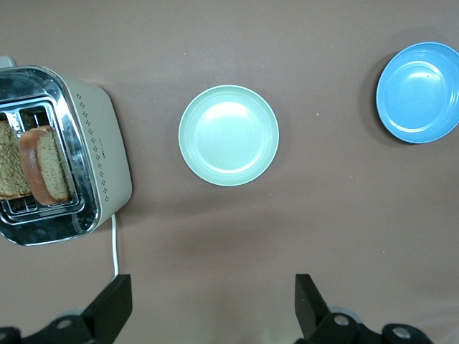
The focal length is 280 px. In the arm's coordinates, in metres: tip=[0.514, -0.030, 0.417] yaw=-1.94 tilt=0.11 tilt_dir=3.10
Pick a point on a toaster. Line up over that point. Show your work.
Toaster: at (39, 97)
Going straight down, the gripper lands at: (219, 166)
Gap right in the image ≈ -0.237 m
Gap up in the image ≈ 0.128 m
Image right, in the arm's axes = (cos(yaw), sin(yaw)) = (cos(-1.94), sin(-1.94)) = (-0.361, -0.933)
Image up, in the arm's axes = (-sin(yaw), cos(yaw)) = (0.933, -0.361)
Move = gap right × image right + gap up × image up = -0.237 × (-0.361, -0.933) + 0.128 × (0.933, -0.361) = (0.205, 0.175) m
Target = tip + move = (0.514, -0.030) + (0.205, 0.175) = (0.719, 0.145) m
Length of the move = √(0.205² + 0.175²) = 0.270 m
Lined up before moving (within 0.02 m)? 0.270 ≥ 0.02, so no
